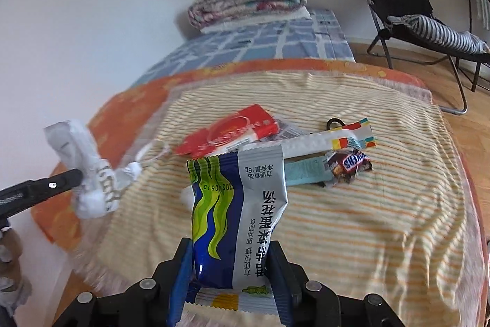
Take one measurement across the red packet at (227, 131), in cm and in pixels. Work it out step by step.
Actual size ≈ 16.4 cm
Endpoints: (174, 150), (272, 117)
Size in pixels = √((272 − 174)² + (150 − 117)²) = 103 px
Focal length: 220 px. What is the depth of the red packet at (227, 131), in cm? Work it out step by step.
Depth = focal length × actual size ÷ size in pixels = 220 × 16.4 ÷ 103 = 35.0 cm
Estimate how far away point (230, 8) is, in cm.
94.9
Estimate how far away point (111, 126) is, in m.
0.612
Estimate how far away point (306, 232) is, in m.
0.223
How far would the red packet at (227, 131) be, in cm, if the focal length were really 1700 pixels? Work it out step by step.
Depth = focal length × actual size ÷ size in pixels = 1700 × 16.4 ÷ 103 = 270.7 cm
